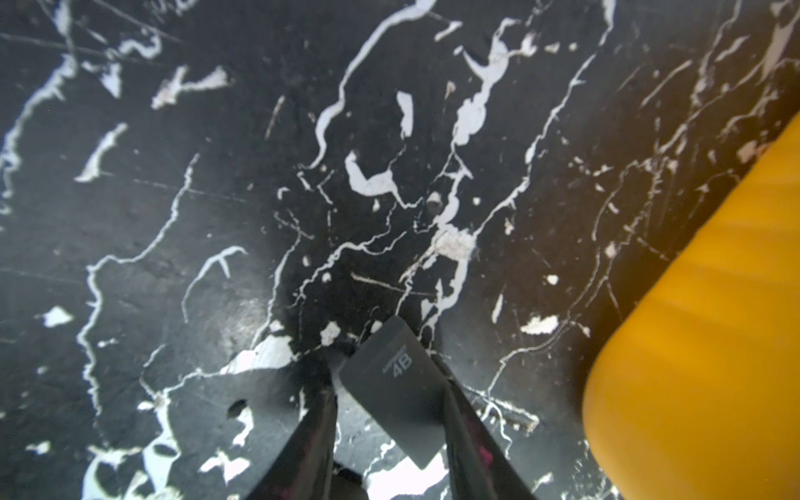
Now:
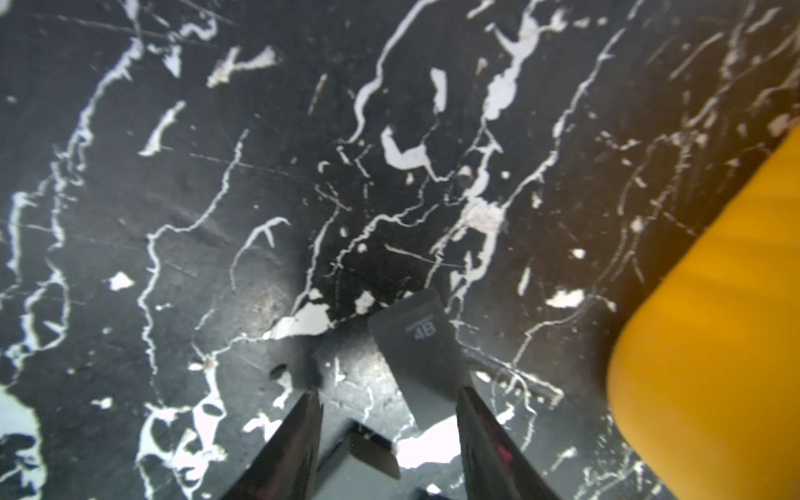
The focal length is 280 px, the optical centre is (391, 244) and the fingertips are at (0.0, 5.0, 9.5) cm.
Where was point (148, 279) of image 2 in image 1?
[88, 314]
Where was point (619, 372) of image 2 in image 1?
[594, 398]
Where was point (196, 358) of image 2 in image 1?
[146, 396]
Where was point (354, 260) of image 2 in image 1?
[318, 290]
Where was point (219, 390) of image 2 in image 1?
[172, 429]
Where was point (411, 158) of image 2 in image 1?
[377, 184]
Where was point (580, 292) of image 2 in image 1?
[555, 318]
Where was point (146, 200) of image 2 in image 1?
[84, 229]
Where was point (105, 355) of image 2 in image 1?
[40, 396]
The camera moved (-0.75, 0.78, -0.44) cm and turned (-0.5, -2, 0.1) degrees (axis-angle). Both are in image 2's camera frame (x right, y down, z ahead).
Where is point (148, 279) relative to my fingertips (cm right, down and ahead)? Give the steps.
Same point in image 1: (88, 314)
Lens distortion: small
Without the rotation = (88, 314) rotated by (0.5, 2, -0.1) degrees = (109, 309)
Disparity in x = 109 − 148 = -39 px
Pixels from centre = 109 − 391 = -282 px
Depth = (focal length × move right − pixels from centre × move ahead) / disparity = (280 × (-0.75) − (-282) × (-0.44)) / (-39) = (-210 − 124.08) / (-39) = -334.08 / (-39) = 8.6 cm
Right of the camera = (x − centre x) × depth / focal length = (148 − 391) × 8.6 / 280 = -7.5 cm
Down from the camera = (y − centre y) × depth / focal length = (279 − 244) × 8.6 / 280 = 1.1 cm
From the fingertips = (right, down, depth) − fingertips = (-7.5, 1.1, 8.6) − (0.0, 5.0, 9.5) = (-7.5, -3.9, -0.9) cm
Would the fingertips close on that exact spot? no
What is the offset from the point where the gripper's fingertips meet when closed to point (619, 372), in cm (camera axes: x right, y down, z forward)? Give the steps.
Same point in image 1: (594, 398)
Lens distortion: small
Without the rotation = (594, 398) rotated by (0.5, 2, -0.1) degrees = (609, 398)
Disparity in y = 398 − 372 = 26 px
Pixels from centre = 398 − 244 = 154 px
Depth = (focal length × move down − pixels from centre × move ahead) / disparity = (280 × 0.78 − 154 × (-0.44)) / 26 = (218.4 − (-67.76)) / 26 = 286.16 / 26 = 11.0 cm
Right of the camera ≈ 9.0 cm
Down from the camera ≈ 4.7 cm
From the fingertips = (right, down, depth) − fingertips = (9.0, 4.7, 11.0) − (0.0, 5.0, 9.5) = (9.0, -0.3, 1.5) cm
Would the fingertips close on that exact spot? no
